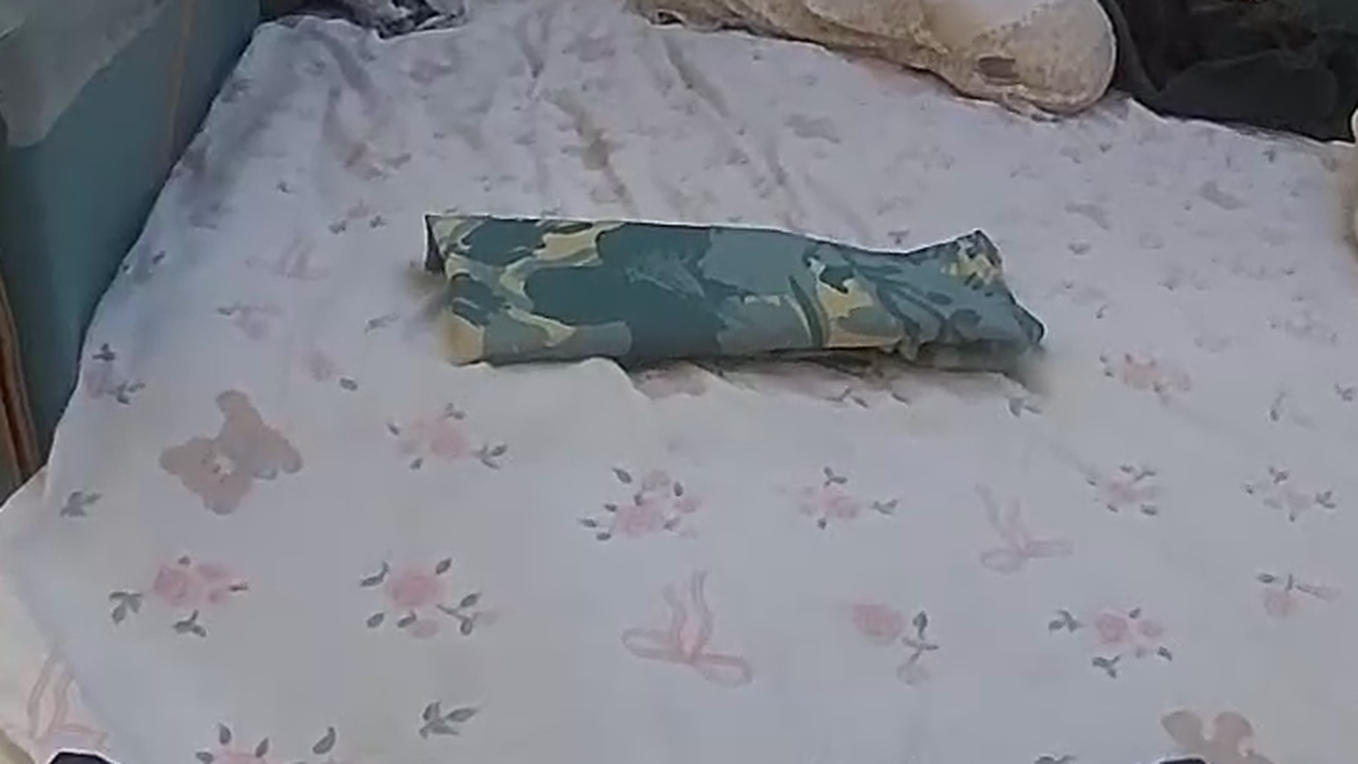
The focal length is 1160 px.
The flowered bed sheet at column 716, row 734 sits 40 cm from the camera.
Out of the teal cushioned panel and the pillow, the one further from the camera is the pillow.
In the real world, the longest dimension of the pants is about 33 cm.
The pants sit 61 cm from the camera.
